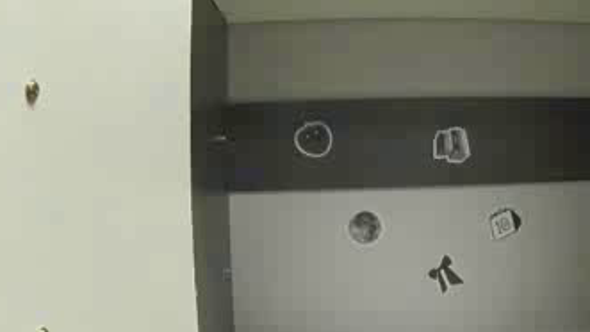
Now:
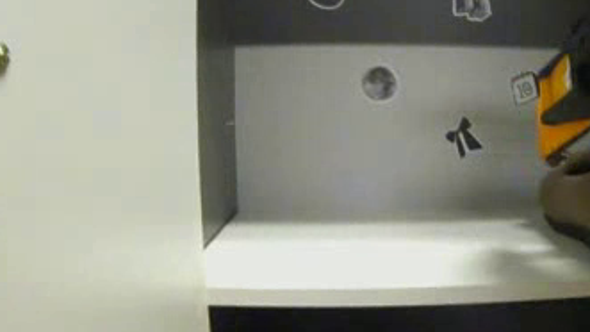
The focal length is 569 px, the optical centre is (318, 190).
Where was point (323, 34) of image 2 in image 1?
[312, 181]
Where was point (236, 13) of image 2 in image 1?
[229, 162]
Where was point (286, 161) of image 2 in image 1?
[278, 304]
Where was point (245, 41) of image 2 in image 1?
[238, 189]
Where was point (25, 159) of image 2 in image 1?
out of view
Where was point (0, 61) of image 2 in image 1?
out of view
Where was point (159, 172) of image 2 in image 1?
out of view
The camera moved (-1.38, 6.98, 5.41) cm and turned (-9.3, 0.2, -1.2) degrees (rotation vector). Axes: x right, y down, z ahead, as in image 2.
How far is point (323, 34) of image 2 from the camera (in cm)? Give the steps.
Match in image 1: (312, 181)
Lens distortion: too large to triangulate
Estimated depth: about 61.3 cm
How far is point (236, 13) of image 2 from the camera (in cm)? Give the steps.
Match in image 1: (229, 162)
Lens distortion: too large to triangulate
Estimated depth: about 60.8 cm
